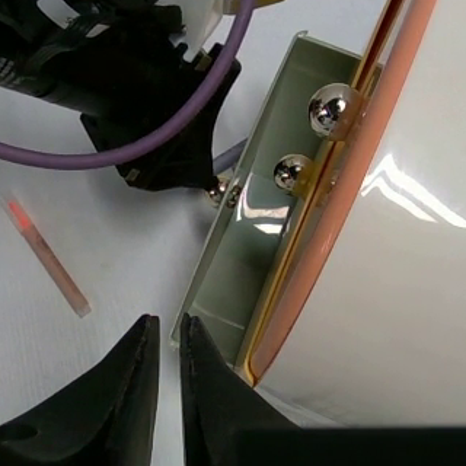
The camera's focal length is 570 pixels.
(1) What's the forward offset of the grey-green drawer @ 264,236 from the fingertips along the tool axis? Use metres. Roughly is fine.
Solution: 0.15
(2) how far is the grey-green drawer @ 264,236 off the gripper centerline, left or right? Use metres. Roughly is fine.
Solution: right by 0.05
